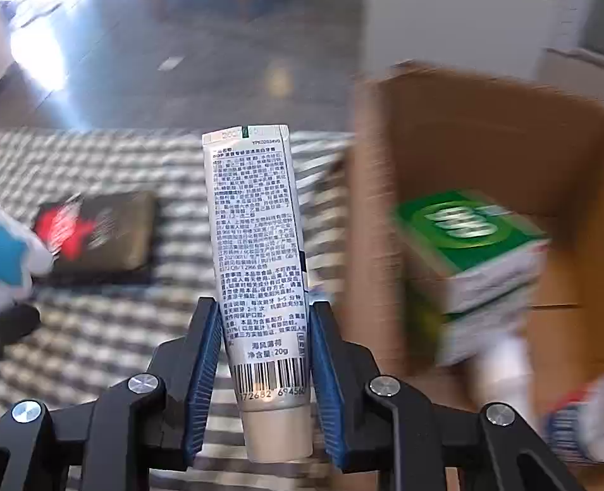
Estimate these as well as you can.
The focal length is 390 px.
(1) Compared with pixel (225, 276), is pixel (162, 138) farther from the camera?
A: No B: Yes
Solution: B
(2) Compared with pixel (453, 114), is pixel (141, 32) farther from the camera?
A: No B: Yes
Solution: B
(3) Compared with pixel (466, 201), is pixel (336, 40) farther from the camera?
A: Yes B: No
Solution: A
